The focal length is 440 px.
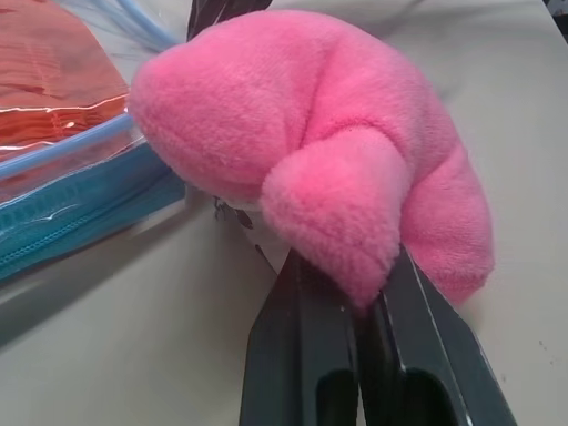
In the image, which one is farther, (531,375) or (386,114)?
(531,375)

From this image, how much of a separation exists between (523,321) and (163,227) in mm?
113

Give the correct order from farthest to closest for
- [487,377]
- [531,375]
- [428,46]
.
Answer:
[428,46], [531,375], [487,377]

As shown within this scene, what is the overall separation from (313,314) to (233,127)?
0.110ft

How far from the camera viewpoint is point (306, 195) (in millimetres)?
63

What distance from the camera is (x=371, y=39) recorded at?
0.10m

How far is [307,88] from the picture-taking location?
0.08 m

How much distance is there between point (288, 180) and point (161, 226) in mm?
88

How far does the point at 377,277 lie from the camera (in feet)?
0.21

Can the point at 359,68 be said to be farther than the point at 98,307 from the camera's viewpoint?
No

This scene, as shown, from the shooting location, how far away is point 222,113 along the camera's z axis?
0.07 meters

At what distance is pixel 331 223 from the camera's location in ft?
0.20

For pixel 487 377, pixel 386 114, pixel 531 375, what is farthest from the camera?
pixel 531 375

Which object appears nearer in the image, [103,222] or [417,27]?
[103,222]

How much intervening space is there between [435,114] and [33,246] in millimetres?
113

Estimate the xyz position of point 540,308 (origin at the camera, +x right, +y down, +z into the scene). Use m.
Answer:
(0.076, 0.028, 0.128)

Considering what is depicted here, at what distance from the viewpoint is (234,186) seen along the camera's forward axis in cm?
7.6

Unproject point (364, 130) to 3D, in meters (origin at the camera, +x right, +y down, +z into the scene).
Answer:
(0.014, -0.015, 0.078)

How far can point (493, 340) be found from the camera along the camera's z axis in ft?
0.40

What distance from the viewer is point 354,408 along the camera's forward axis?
0.06 meters

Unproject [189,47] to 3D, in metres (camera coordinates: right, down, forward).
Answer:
(-0.017, -0.030, 0.079)

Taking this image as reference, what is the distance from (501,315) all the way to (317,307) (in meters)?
0.09
